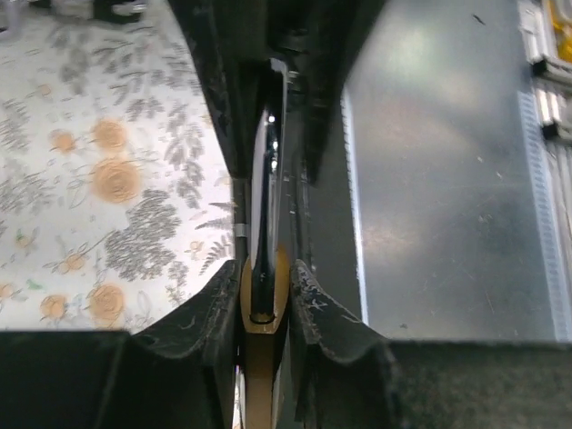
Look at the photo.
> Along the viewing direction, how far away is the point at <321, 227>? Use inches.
16.8 in
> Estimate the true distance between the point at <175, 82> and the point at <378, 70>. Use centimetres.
26.5 cm
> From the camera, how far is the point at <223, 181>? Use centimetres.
38.9 cm
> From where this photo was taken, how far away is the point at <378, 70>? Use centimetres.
50.8 cm
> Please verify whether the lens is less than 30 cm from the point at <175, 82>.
no
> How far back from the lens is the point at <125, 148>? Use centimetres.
35.1 cm
